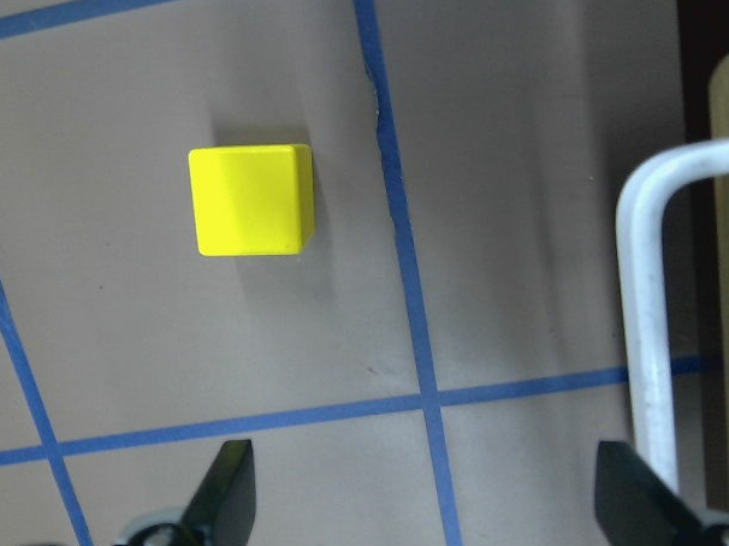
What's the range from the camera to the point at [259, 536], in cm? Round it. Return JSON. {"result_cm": 37}
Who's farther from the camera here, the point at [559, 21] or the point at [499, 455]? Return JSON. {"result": "point at [499, 455]"}
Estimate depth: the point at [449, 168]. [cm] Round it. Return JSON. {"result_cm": 30}
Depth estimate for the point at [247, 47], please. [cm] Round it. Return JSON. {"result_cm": 29}
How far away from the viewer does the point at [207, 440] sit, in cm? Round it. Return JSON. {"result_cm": 35}
